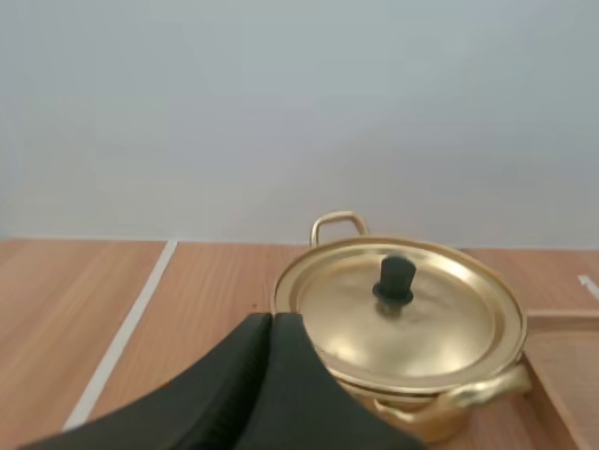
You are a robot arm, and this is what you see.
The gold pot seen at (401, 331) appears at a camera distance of 26.9 cm.
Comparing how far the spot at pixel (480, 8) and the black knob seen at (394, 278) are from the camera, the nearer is the black knob seen at (394, 278).
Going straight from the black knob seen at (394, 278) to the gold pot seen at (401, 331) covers 3.5 cm.
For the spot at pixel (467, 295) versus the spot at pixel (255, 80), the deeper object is the spot at pixel (255, 80).
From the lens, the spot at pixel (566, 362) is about 33.3 cm away.
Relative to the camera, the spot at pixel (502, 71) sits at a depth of 41.7 cm.
